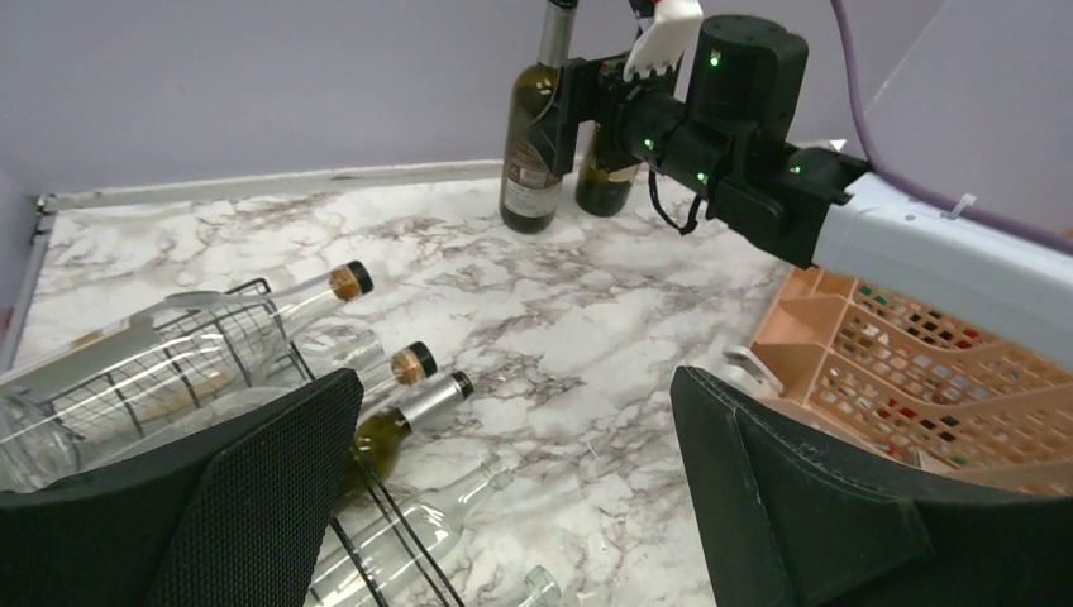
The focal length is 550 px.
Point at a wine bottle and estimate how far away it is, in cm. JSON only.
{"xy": [437, 511], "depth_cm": 47.0}
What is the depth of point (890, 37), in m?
0.785
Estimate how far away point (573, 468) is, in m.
0.542
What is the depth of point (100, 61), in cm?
55.2
